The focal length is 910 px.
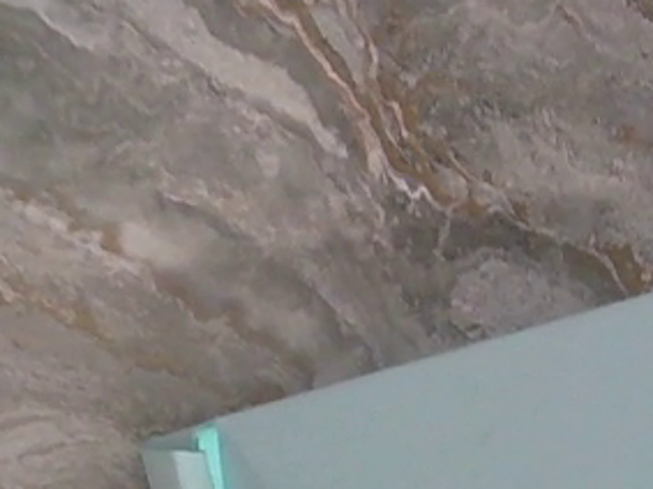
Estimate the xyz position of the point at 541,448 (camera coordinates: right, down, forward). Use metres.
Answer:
(0.040, 0.038, 0.165)

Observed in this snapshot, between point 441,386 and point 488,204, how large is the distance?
0.085 meters

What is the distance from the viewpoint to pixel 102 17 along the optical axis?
0.704 ft

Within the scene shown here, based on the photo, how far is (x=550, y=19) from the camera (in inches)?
10.73

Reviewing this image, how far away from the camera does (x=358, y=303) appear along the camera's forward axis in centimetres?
22.8

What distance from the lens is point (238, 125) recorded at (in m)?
0.224

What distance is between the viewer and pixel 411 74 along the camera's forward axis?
0.814ft

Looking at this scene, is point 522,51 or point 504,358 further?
point 522,51

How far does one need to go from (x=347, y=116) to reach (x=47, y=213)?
0.080 metres

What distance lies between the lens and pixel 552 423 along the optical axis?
0.564 feet

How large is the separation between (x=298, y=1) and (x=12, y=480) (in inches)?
5.30

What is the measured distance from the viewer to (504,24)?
0.869 feet

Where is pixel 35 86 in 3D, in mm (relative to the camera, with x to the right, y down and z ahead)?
(-63, -34, 205)

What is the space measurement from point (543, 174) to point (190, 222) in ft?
0.346

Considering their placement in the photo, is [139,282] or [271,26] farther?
[271,26]

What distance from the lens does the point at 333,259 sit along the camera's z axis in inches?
8.96

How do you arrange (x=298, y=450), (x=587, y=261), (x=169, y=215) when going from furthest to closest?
(x=587, y=261)
(x=169, y=215)
(x=298, y=450)

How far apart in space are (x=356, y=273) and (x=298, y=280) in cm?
1.6

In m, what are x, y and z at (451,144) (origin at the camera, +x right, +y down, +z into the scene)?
(0.034, -0.027, 0.249)

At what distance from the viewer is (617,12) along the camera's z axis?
11.22 inches

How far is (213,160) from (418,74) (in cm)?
6.4

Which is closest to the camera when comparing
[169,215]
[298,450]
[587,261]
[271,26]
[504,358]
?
[298,450]
